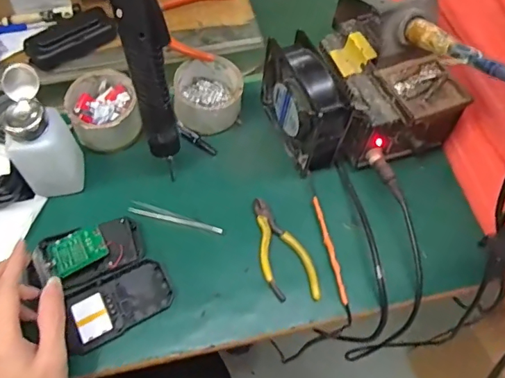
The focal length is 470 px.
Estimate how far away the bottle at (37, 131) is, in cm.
48.4
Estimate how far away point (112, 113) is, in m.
0.528
